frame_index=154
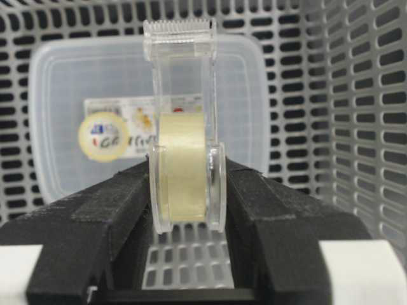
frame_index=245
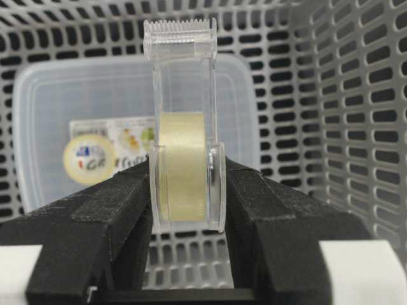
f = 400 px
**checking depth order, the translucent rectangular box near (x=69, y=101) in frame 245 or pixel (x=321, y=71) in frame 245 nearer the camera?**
the translucent rectangular box near (x=69, y=101) in frame 245

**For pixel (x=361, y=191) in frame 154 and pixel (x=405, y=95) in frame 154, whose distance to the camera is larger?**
pixel (x=361, y=191) in frame 154

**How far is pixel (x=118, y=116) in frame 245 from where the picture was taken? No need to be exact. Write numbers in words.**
three hundred fifty-two millimetres

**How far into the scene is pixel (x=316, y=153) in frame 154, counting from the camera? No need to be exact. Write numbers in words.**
four hundred fifty-three millimetres

